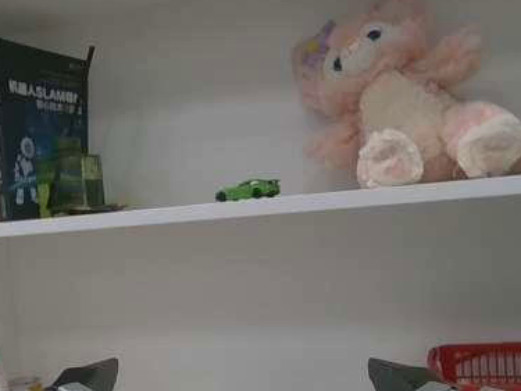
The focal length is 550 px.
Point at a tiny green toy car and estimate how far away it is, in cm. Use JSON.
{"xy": [252, 188], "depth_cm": 65.5}
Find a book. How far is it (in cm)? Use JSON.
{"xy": [36, 86], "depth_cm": 82.1}
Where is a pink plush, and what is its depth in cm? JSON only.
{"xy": [370, 73], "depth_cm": 68.6}
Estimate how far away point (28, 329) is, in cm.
100.4
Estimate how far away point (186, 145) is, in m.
0.876
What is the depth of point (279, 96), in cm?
82.4
